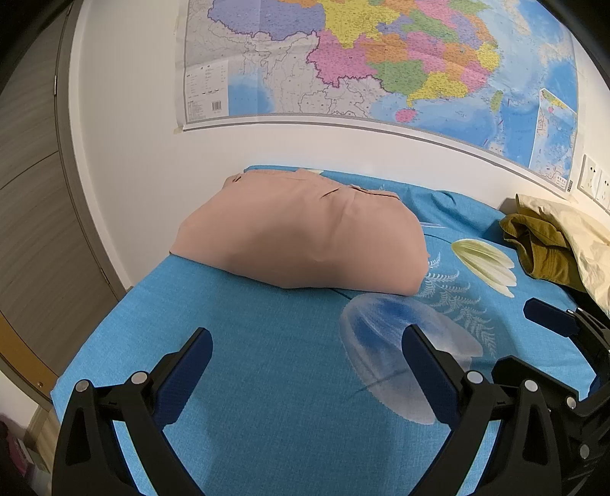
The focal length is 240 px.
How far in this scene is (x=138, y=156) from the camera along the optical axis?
51.7cm

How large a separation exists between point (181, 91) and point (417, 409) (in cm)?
68.8

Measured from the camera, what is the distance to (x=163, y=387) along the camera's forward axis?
0.061 metres

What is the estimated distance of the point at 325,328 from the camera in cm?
21.6

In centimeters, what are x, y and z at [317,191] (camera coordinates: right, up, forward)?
(1.7, 10.7, 34.1)

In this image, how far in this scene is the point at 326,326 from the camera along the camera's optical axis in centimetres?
21.8

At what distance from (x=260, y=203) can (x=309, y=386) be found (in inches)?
9.87

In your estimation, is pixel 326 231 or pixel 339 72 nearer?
pixel 326 231

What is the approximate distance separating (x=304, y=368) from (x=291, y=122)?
0.419 metres

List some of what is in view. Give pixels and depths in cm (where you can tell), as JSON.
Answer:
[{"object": "blue bedsheet", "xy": [267, 382], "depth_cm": 17.0}, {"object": "pink garment", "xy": [305, 240], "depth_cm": 25.5}, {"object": "wall map", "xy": [382, 64]}]

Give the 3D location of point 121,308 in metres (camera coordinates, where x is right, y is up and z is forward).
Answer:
(-0.227, -0.056, 0.218)

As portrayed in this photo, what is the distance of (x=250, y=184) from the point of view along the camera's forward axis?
39.8cm

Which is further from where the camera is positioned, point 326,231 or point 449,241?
point 449,241

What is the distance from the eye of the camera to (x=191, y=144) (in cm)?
46.8

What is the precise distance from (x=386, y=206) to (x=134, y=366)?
0.381 metres

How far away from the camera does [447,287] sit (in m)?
0.253

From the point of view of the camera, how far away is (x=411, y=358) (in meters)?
0.105

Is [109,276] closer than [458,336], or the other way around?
[458,336]
